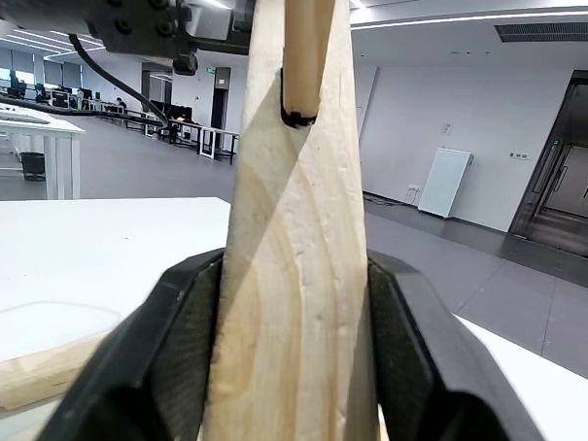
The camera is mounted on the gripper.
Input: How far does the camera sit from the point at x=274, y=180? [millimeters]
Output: About 84 millimeters.
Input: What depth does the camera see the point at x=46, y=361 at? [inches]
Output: About 8.3 inches.
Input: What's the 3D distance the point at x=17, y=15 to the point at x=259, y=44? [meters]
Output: About 0.167 meters.
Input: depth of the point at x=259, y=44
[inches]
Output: About 4.3 inches.
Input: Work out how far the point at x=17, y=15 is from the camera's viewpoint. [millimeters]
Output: About 170 millimeters.
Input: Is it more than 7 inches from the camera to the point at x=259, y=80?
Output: Nope.
